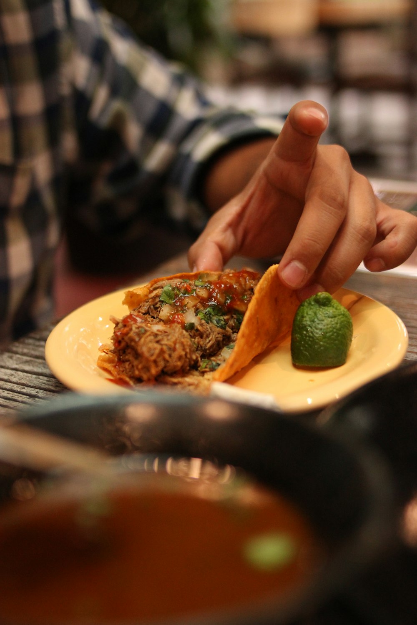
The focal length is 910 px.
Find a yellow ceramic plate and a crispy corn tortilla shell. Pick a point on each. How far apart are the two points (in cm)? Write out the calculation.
Yellow ceramic plate: pixel (260, 373), depth ~ 46.8 cm
Crispy corn tortilla shell: pixel (255, 319), depth ~ 47.2 cm
Difference in the image plane ~ 2.8 cm
Depth difference = 47.2 - 46.8 = 0.4 cm
Total distance = sqrt(difference in the image plane**2 + depth difference**2) = sqrt(2.8**2 + 0.4**2) = 2.8 cm
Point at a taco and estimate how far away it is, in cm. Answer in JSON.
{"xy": [197, 327], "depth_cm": 47.4}
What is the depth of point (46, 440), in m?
0.311
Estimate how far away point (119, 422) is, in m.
0.323
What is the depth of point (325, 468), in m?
0.297
